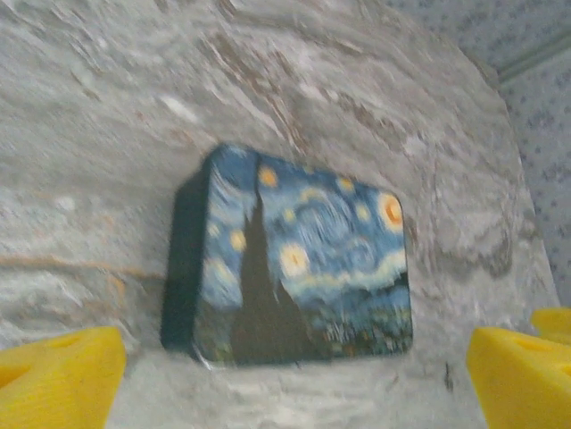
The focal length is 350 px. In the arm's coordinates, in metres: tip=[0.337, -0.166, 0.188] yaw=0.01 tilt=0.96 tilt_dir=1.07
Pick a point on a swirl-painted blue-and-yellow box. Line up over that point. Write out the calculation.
Swirl-painted blue-and-yellow box: at (288, 258)
Going straight down, the gripper lands at: (143, 343)
Gap right in the picture ≈ 0.064 m
Gap up in the picture ≈ 0.050 m
Picture right, in the arm's axes = (cos(yaw), sin(yaw)) = (cos(0.01), sin(0.01)) = (1.000, 0.010)
Picture up, in the arm's axes = (-sin(yaw), cos(yaw)) = (-0.010, 1.000)
Move = gap right × picture right + gap up × picture up = 0.064 × (1.000, 0.010) + 0.050 × (-0.010, 1.000) = (0.064, 0.051) m
Target = tip + move = (0.337, -0.166) + (0.064, 0.051) = (0.401, -0.115) m
Length of the move = √(0.064² + 0.051²) = 0.082 m
Lined up before the move (within 0.02 m)? 0.082 ≥ 0.02, so no
